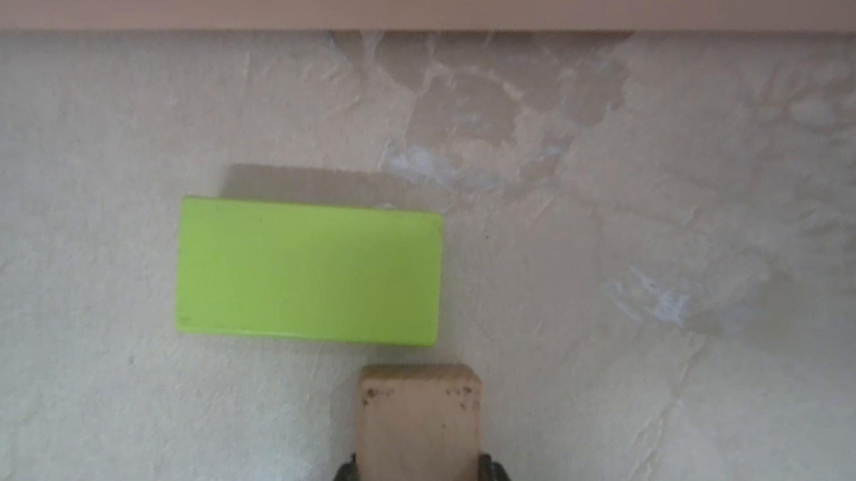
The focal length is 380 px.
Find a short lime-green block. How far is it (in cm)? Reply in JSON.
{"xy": [310, 272], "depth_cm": 8.8}
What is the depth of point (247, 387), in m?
0.103
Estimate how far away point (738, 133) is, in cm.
10.6
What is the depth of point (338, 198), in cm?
10.3
